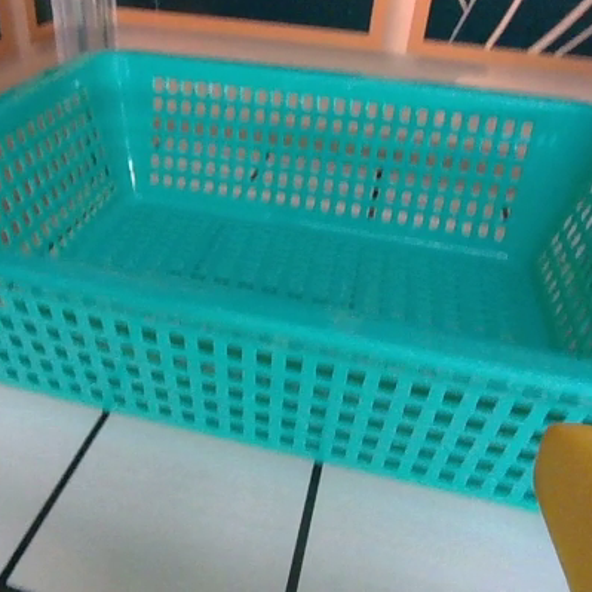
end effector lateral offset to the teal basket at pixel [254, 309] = Right 0.4 cm
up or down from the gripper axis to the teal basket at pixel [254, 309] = Down
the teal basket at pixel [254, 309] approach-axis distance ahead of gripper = 8.0 cm
